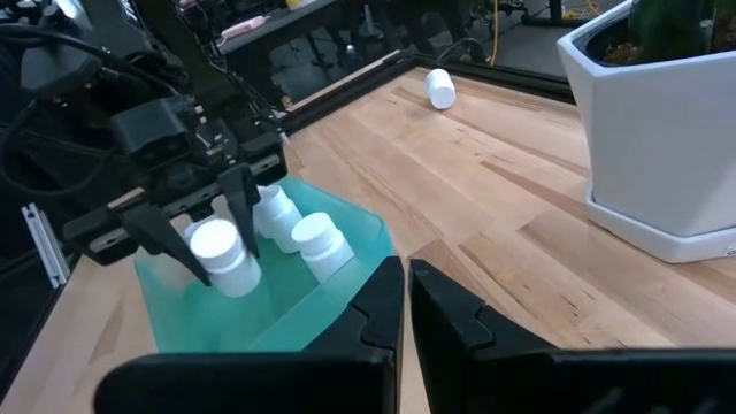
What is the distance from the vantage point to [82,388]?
0.37 metres

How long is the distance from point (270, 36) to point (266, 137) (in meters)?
0.92

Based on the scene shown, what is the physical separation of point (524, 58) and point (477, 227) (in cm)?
289.6

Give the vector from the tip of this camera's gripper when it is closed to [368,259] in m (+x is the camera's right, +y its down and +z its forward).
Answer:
(-0.015, 0.019, 0.163)

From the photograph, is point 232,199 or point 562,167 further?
point 562,167

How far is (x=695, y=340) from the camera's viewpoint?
8.03 inches

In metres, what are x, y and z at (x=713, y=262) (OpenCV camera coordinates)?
(0.215, 0.035, 0.233)

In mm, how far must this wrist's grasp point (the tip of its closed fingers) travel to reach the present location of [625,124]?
178

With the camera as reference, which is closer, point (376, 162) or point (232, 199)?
point (232, 199)

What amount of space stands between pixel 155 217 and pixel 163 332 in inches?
3.64

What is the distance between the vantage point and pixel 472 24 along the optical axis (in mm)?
3319

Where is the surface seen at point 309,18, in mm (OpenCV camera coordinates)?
(-200, -581, 1130)

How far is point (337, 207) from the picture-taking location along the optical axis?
33.1 cm

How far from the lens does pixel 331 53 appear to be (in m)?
3.69

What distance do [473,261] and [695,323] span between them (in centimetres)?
14.3

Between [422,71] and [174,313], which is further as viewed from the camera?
[422,71]

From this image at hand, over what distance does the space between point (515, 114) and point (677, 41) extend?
27.6 cm

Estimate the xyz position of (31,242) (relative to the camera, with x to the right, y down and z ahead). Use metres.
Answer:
(-0.597, 0.058, 0.636)

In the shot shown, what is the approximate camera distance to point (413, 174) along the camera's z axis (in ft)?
1.48

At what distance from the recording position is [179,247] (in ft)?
0.94

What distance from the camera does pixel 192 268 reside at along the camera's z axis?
287 millimetres

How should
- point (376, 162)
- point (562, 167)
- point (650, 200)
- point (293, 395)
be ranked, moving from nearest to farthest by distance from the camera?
1. point (293, 395)
2. point (650, 200)
3. point (562, 167)
4. point (376, 162)

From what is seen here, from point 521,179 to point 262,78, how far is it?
1019mm

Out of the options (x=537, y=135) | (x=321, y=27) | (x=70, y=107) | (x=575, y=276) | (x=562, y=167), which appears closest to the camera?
(x=575, y=276)

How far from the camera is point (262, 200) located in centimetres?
38.2

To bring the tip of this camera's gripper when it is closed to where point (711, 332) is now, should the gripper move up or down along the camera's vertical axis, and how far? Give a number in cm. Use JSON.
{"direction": "down", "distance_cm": 5.1}

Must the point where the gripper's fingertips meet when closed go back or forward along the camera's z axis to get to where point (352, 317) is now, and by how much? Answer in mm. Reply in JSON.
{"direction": "back", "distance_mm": 41}
